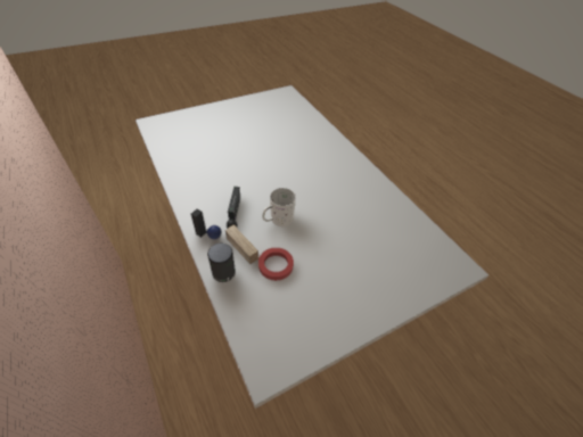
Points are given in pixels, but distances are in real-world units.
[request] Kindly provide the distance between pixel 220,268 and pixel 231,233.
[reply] 16 centimeters
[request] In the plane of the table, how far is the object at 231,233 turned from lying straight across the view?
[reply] 49°
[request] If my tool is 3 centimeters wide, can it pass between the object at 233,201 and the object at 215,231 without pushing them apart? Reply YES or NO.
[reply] YES
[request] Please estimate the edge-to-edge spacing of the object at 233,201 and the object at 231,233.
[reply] 5 centimeters
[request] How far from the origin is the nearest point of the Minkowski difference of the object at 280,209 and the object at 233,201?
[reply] 10 centimeters
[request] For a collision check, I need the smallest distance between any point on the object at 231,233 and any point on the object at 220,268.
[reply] 4 centimeters
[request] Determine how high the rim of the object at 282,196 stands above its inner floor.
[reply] 11 centimeters
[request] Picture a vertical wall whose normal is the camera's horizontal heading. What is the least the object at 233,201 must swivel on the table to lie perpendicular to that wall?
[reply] 1°
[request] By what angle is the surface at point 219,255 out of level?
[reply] 1°
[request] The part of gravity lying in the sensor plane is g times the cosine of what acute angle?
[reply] 48°
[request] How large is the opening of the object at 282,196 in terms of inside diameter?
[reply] 9 centimeters
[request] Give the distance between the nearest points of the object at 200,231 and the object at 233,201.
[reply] 8 centimeters
